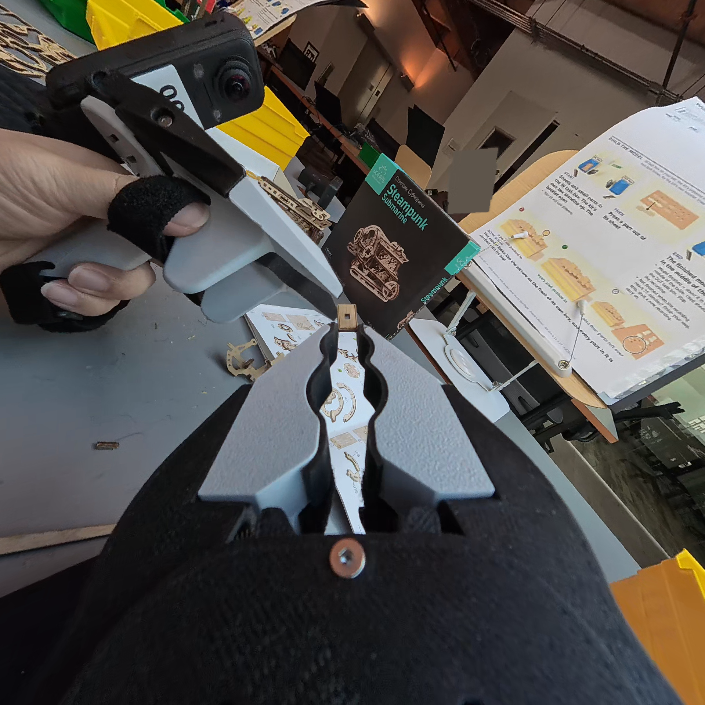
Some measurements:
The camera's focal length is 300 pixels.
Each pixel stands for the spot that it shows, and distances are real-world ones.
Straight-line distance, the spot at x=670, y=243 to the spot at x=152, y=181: 534 millimetres.
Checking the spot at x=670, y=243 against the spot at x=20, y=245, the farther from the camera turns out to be the spot at x=670, y=243.
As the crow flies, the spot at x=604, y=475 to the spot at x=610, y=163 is 4318 millimetres.
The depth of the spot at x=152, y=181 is 125 millimetres.
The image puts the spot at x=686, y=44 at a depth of 3037 millimetres.
